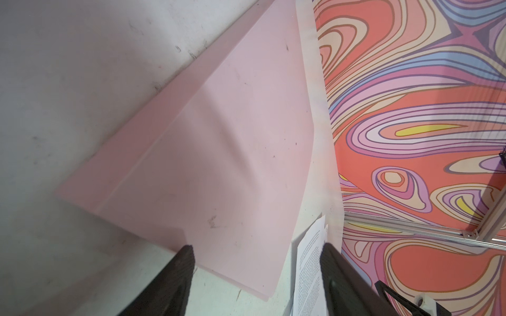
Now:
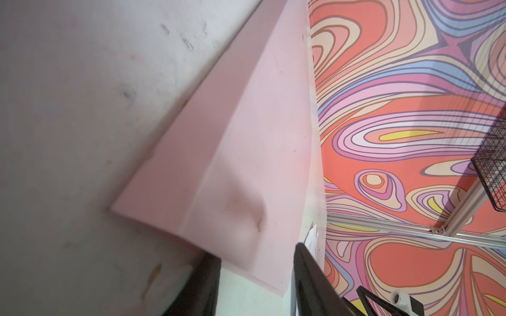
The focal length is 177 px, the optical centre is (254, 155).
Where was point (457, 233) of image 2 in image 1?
[493, 238]
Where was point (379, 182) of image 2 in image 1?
[398, 180]
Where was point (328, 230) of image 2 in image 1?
[345, 229]
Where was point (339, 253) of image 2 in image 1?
[357, 253]
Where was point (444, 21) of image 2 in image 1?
[455, 11]
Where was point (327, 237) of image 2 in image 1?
[344, 236]
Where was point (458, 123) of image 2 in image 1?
[482, 115]
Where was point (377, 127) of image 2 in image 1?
[392, 122]
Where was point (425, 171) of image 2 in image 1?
[450, 168]
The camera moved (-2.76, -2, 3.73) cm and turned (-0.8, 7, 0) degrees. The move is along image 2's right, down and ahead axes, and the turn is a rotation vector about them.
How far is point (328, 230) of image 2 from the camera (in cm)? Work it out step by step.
In image 1: (345, 229)
Lens distortion: small
Without the rotation = (345, 229) rotated by (0.8, -7, 0) degrees = (319, 222)
Parallax in x = 319 - 328 = -9 px, too small to triangulate
Estimated depth ≈ 87.3 cm
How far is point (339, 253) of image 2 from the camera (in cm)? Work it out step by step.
In image 1: (357, 253)
Lens distortion: small, but non-square pixels can throw off triangulation
Estimated depth ≈ 79.0 cm
